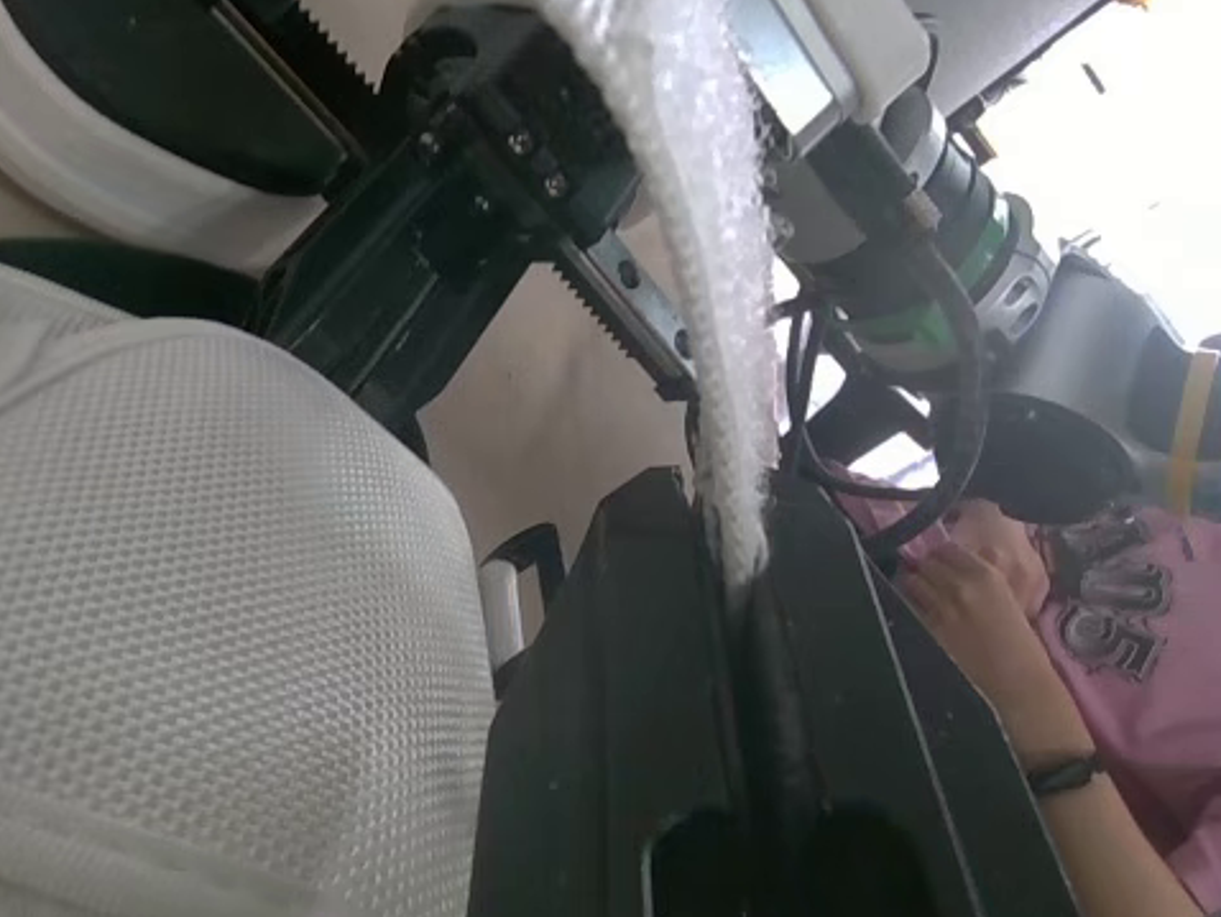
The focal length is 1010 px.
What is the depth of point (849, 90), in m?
0.159
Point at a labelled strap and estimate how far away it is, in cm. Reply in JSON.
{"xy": [1204, 366], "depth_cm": 30.3}
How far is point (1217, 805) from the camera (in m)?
0.790
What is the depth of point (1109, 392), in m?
0.300
